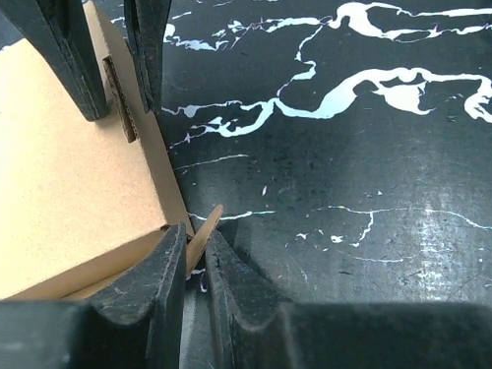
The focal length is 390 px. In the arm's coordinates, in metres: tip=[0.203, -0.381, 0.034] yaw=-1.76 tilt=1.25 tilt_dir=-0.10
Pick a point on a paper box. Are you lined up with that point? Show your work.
Paper box: pixel (24, 200)
Going straight down, the gripper lands at: (208, 250)
Gap right in the image ≈ -0.073 m
Gap up in the image ≈ 0.020 m
Image right, in the arm's axes = (cos(yaw), sin(yaw)) = (cos(-1.76), sin(-1.76)) = (-0.188, -0.982)
Image up, in the arm's axes = (-sin(yaw), cos(yaw)) = (0.982, -0.188)
Move = gap right · image right + gap up · image up = -0.073 · (-0.188, -0.982) + 0.020 · (0.982, -0.188) = (0.033, 0.068) m
New position = tip + move = (0.203, -0.381) + (0.033, 0.068) = (0.236, -0.313) m
Distance to move = √(0.033² + 0.068²) = 0.076 m
Lined up (within 0.02 m)? 0.076 ≥ 0.02, so no
